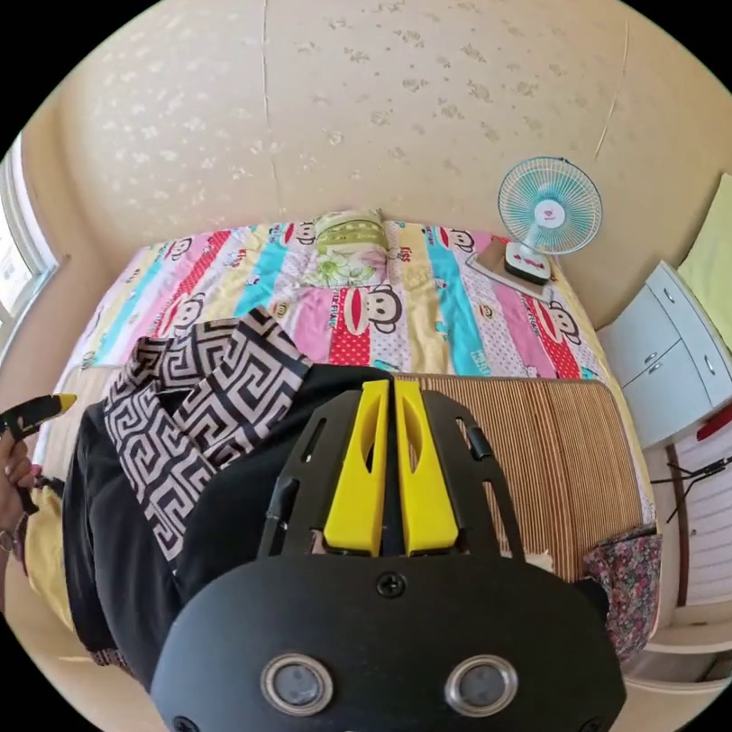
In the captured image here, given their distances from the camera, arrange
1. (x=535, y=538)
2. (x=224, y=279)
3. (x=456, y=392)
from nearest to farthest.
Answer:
(x=535, y=538) → (x=456, y=392) → (x=224, y=279)

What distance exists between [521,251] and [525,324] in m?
0.353

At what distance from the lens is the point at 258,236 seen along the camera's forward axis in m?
0.859

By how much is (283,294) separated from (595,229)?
0.911 meters

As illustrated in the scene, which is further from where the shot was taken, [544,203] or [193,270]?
[193,270]

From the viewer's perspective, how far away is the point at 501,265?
0.762 metres

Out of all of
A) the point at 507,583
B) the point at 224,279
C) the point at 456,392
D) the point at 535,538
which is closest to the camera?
the point at 507,583

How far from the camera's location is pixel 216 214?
34.28 inches

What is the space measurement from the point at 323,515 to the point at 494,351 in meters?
0.597

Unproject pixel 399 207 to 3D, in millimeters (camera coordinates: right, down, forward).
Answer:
(113, -593, 852)

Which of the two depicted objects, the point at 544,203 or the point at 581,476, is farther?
the point at 544,203

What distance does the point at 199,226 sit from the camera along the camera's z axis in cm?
90.7

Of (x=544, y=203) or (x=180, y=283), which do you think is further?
(x=180, y=283)

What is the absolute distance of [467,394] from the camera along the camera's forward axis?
0.495m

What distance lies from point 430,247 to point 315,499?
35.13 inches

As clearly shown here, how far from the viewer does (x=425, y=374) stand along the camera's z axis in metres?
0.523

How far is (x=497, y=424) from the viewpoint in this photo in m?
0.451

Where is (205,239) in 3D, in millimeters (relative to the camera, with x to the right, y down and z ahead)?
(-683, -541, 896)

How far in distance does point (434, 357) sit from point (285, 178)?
33.00 inches

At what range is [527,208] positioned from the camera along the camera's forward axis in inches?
23.08

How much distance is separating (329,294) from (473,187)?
66.0 cm

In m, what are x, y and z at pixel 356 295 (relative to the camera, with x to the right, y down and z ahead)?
(-0.027, -0.188, 0.666)

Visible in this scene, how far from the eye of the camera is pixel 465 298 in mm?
664
